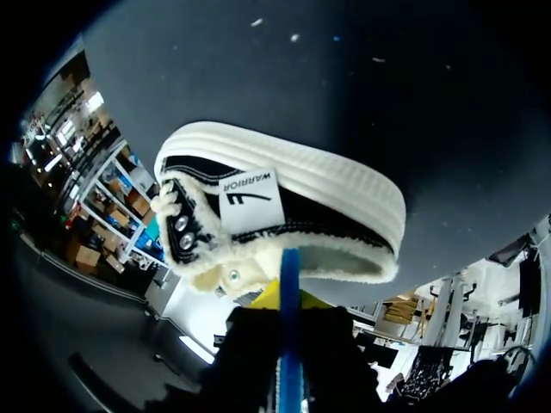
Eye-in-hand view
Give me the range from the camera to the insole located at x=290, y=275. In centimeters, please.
~9.3 centimetres.
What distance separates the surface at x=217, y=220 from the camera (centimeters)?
~9.9 centimetres.
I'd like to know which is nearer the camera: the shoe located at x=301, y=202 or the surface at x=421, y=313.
The shoe located at x=301, y=202.
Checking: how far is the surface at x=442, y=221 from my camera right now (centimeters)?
~9.6 centimetres.
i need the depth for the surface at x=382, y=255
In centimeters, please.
~8.9 centimetres.
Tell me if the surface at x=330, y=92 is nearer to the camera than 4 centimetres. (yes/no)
No.
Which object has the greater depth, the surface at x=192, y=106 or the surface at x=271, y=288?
The surface at x=192, y=106.
